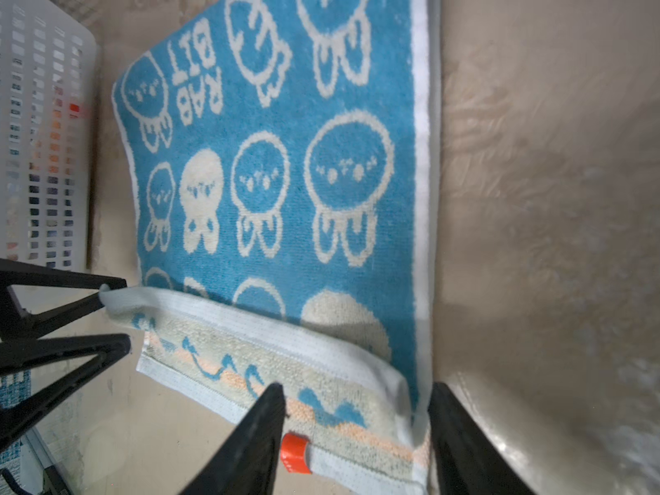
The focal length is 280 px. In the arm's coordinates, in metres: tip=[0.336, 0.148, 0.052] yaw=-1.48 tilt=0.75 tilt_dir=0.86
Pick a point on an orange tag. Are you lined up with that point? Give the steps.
Orange tag: pixel (294, 444)
Going straight down, the gripper lands at: (377, 383)
Error right in the image ~ -0.056 m
Error up in the image ~ -0.046 m
Image right, in the arm's axes = (cos(yaw), sin(yaw)) = (cos(-1.48), sin(-1.48)) = (0.091, -0.996)
Image up, in the arm's axes = (-sin(yaw), cos(yaw)) = (0.996, 0.091)
Move = error right * image right + error up * image up = -0.056 * (0.091, -0.996) + (-0.046) * (0.996, 0.091) = (-0.051, 0.052) m
Goal = tip + move = (0.336, 0.148) + (-0.051, 0.052) = (0.285, 0.200) m
Length of the move = sqrt((-0.051)**2 + 0.052**2) = 0.073 m
Lined up (within 0.02 m)? 0.073 >= 0.02, so no
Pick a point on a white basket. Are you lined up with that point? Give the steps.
White basket: pixel (30, 50)
Going straight down, the gripper lands at: (377, 383)
Error right in the image ~ -0.334 m
Error up in the image ~ 0.226 m
Image right, in the arm's axes = (cos(yaw), sin(yaw)) = (cos(-1.48), sin(-1.48)) = (0.091, -0.996)
Image up, in the arm's axes = (-sin(yaw), cos(yaw)) = (0.996, 0.091)
Move = error right * image right + error up * image up = -0.334 * (0.091, -0.996) + 0.226 * (0.996, 0.091) = (0.195, 0.353) m
Goal = tip + move = (0.336, 0.148) + (0.195, 0.353) = (0.531, 0.501) m
Length of the move = sqrt(0.195**2 + 0.353**2) = 0.403 m
Lined up (within 0.02 m)? 0.403 >= 0.02, so no
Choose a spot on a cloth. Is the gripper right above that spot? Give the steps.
Cloth: pixel (272, 110)
Going straight down, the gripper lands at: (377, 383)
Error right in the image ~ -0.065 m
Error up in the image ~ 0.121 m
Image right, in the arm's axes = (cos(yaw), sin(yaw)) = (cos(-1.48), sin(-1.48)) = (0.091, -0.996)
Image up, in the arm's axes = (-sin(yaw), cos(yaw)) = (0.996, 0.091)
Move = error right * image right + error up * image up = -0.065 * (0.091, -0.996) + 0.121 * (0.996, 0.091) = (0.115, 0.076) m
Goal = tip + move = (0.336, 0.148) + (0.115, 0.076) = (0.451, 0.224) m
Length of the move = sqrt(0.115**2 + 0.076**2) = 0.138 m
Lined up (within 0.02 m)? 0.138 >= 0.02, so no
